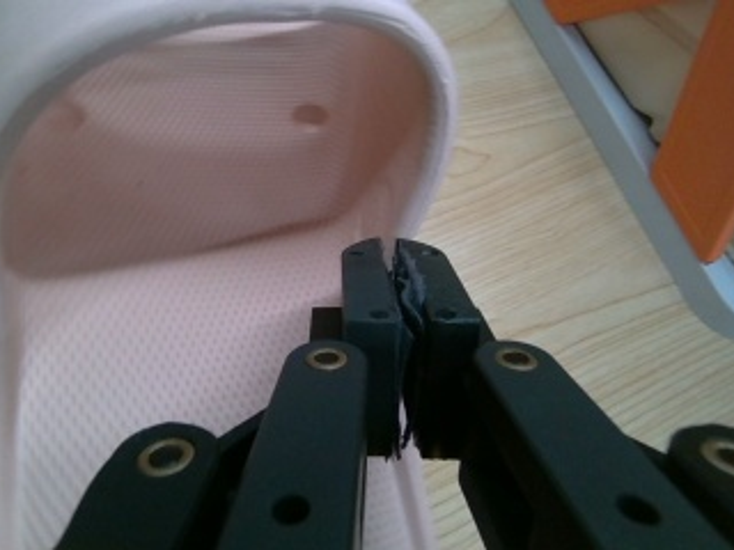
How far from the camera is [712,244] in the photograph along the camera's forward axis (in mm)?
173

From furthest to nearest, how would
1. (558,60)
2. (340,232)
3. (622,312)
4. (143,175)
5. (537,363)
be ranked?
(558,60) → (622,312) → (340,232) → (143,175) → (537,363)

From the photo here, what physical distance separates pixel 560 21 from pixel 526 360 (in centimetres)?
17.7

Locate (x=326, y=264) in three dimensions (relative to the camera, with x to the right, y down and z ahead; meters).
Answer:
(-0.012, -0.003, 0.142)

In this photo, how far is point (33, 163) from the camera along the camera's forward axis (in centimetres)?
11.5

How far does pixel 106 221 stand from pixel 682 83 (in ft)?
0.618

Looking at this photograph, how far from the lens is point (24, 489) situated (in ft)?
0.300

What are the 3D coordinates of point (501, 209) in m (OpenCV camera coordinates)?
(0.046, -0.023, 0.176)

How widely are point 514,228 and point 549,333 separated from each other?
0.124 feet

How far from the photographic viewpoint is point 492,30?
0.208 metres

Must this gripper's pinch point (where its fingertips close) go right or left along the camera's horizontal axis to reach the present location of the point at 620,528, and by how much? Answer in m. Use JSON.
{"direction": "right", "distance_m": 0.020}

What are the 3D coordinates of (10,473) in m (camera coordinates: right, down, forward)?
(-0.069, 0.038, 0.091)

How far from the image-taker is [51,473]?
3.67 inches

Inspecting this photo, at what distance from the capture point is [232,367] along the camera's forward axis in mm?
115

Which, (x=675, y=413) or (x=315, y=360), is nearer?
(x=315, y=360)

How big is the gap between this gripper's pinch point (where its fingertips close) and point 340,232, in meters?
0.042

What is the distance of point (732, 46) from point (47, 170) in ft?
0.635

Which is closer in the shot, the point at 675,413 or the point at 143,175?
the point at 143,175

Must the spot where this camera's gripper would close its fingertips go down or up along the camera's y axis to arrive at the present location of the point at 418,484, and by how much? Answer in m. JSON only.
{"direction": "down", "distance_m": 0.049}

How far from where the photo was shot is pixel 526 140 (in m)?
0.192

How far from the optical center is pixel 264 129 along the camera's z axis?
0.149m

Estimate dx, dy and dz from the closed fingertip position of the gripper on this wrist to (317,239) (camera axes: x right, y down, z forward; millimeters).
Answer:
(-18, -12, 34)

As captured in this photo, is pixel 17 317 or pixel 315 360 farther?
pixel 17 317

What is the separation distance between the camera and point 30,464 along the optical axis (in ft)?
0.305

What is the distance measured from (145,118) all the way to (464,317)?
108 mm

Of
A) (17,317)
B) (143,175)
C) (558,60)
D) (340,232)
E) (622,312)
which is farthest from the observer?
(558,60)

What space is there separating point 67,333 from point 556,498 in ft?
0.334
